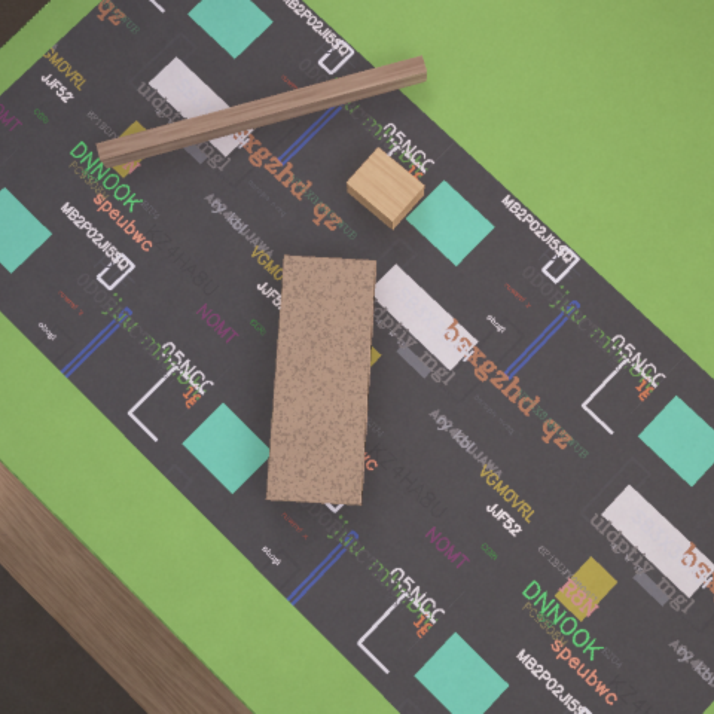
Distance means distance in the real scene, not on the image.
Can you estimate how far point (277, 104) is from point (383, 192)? Approx. 10.4 cm
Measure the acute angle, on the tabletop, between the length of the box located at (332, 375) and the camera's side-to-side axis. Approx. 86°
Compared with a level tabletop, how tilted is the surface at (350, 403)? Approx. 0°
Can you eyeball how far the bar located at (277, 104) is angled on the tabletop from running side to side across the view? Approx. 16°
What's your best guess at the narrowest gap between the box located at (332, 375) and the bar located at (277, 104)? Approx. 10.8 cm
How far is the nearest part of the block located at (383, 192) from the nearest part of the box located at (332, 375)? Approx. 3.2 cm
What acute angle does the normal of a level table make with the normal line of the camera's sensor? Approx. 8°
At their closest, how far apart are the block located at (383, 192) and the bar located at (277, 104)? Approx. 4.8 cm
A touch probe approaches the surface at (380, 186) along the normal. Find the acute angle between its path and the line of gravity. Approx. 0°
